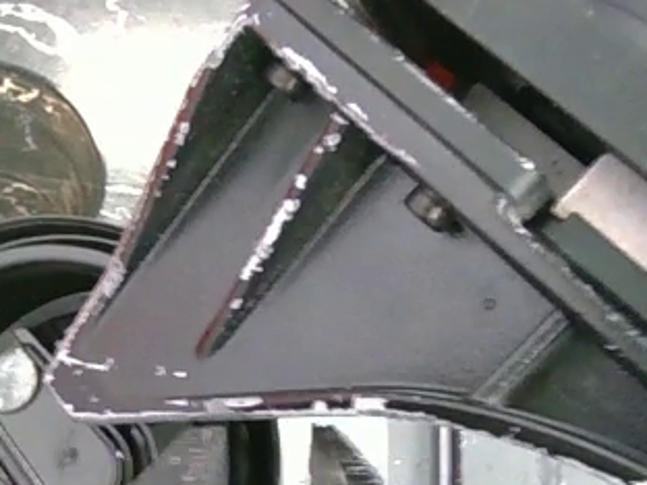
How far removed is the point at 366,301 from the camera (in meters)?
0.121

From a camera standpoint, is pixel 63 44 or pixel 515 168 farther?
pixel 63 44

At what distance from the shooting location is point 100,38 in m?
0.431

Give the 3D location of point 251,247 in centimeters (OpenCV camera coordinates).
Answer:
(-1.2, 0.1, 13.0)

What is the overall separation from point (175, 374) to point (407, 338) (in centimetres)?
4.2

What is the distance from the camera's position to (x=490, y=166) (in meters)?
0.103

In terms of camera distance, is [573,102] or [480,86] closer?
[573,102]

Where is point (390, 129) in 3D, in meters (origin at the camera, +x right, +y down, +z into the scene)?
(0.009, -0.014, 0.108)

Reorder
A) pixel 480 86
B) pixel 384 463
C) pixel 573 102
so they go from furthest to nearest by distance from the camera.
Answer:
pixel 384 463
pixel 480 86
pixel 573 102

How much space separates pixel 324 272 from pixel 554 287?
1.45 inches

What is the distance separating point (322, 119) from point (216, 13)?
35.3 centimetres

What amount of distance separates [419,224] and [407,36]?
29 mm

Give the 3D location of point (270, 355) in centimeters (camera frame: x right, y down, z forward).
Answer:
(-0.8, 1.8, 12.7)

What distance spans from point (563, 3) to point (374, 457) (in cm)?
34.5

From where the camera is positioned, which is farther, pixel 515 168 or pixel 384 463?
pixel 384 463

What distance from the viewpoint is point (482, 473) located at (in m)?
0.431

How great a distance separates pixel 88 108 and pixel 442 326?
34.2 centimetres

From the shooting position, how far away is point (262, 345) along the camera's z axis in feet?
0.421

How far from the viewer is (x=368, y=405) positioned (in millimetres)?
114

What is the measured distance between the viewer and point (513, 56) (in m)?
0.103

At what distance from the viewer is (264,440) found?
14.5 centimetres

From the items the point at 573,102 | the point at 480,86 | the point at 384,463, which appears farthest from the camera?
the point at 384,463

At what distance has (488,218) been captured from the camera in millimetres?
102
